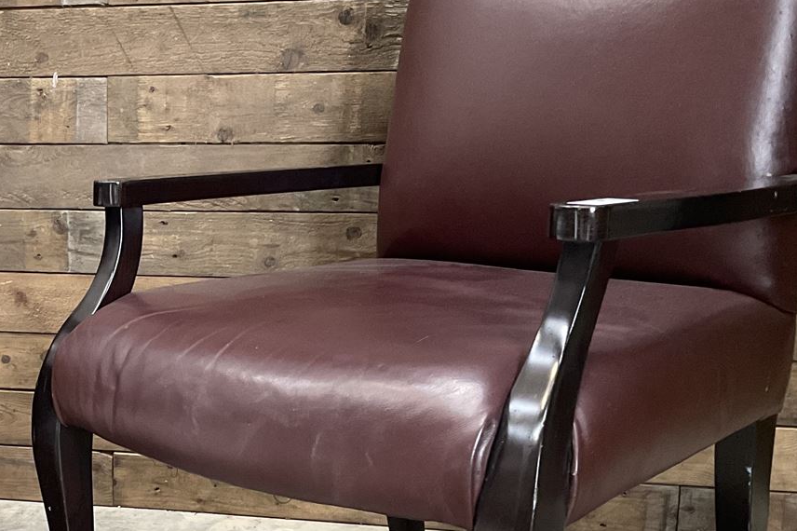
How far into the scene is the leather seat cushion at (410,379), counting from the camera? Report lengths in meters. Roughly is fine. Tell me briefly. Estimated at 1.9 m.
From where this photo was taken, how far away is the surface at (392,373)? Report lengths in meters. Roughly is fine. Answer in a sentence. I'd say 1.9 m.
camera to the brown leather armchair at (479,289) distance pls
Report lengths in meters. Roughly is fine. Answer in a sentence. The depth is 2.2 m.
Along the viewing direction, how far away is the surface at (111,114)? Report lengths in meters. Roughly is fine. Answer in a sentence. It's 2.9 m away.
